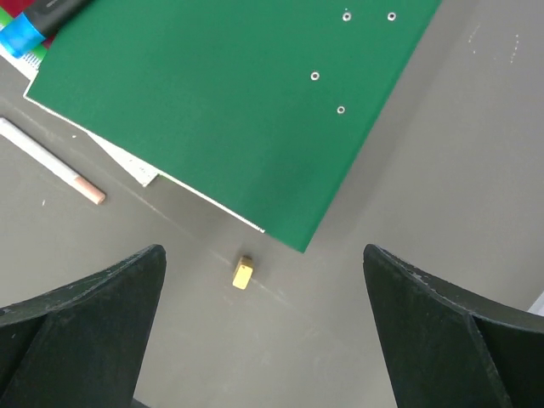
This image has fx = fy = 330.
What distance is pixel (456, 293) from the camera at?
around 0.091 m
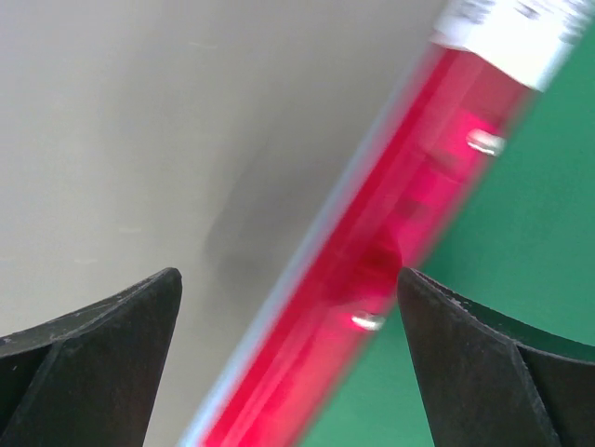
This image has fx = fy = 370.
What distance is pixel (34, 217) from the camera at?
around 0.164 m
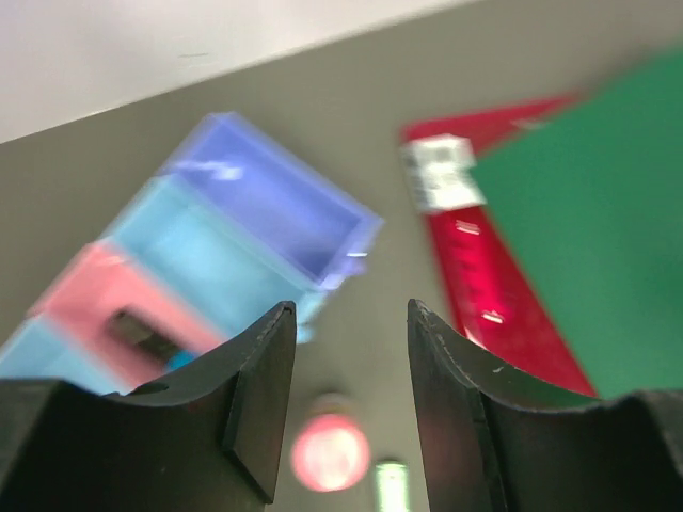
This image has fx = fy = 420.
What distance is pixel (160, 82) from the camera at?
around 0.432 m
